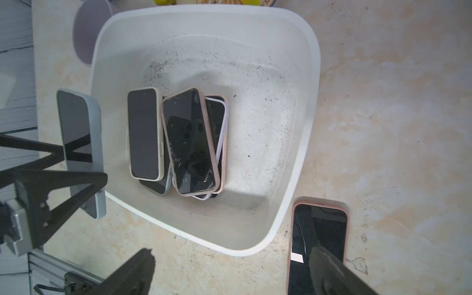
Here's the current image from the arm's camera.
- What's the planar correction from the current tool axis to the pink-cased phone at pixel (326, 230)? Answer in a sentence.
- It's 13.2 cm right and 10.6 cm down in the gripper's frame.
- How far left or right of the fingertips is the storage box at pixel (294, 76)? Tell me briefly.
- About 8.5 cm right, I think.
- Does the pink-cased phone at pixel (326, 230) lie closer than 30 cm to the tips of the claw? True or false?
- true
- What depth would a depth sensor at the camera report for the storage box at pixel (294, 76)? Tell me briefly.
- About 23.7 cm.
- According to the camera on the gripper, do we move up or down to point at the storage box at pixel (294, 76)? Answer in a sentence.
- It's up.
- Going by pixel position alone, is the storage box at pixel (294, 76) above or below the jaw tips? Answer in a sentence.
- In the 2D image, the storage box at pixel (294, 76) is above the jaw tips.
